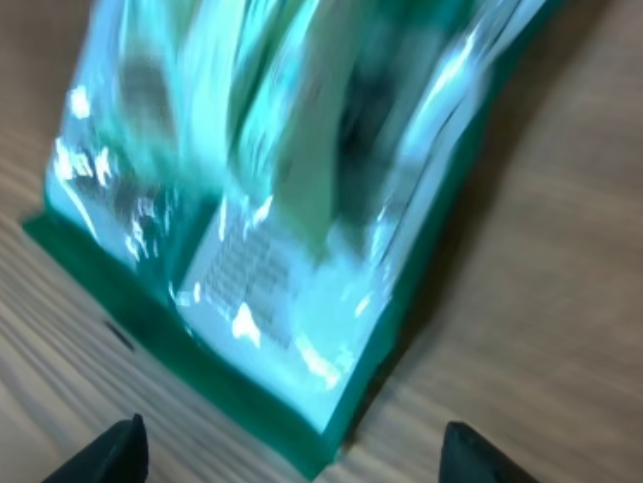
<question>Is the separation between point [419, 171] and the camera under 6 cm? Answer yes or no.</question>
<answer>no</answer>
<question>Please tell me whether point [405, 366] or point [219, 38] is farther from the camera. Reply in plain English.</question>
<answer>Point [405, 366] sits farther back.</answer>
<question>What distance is point [269, 102] from the camera at? Reply in plain English.</question>
<answer>Point [269, 102] sits about 10.8 cm away.</answer>
<question>What is the Euclidean distance between point [364, 311] and point [219, 38]? Reply in plain English.</question>
<answer>About 7.0 cm apart.</answer>
<question>How far from point [162, 52] is point [269, 102]? Reply in plain English.</question>
<answer>About 2.7 cm.</answer>
<question>Is point [162, 52] in front of point [364, 311], as seen from the camera? Answer yes or no.</question>
<answer>yes</answer>
<question>Is distance camera to point [385, 214] smaller than 20 cm? Answer yes or no.</question>
<answer>yes</answer>
<question>Distance from point [405, 366] to point [385, 214]? Reply in plain English.</question>
<answer>That's roughly 4.6 cm.</answer>
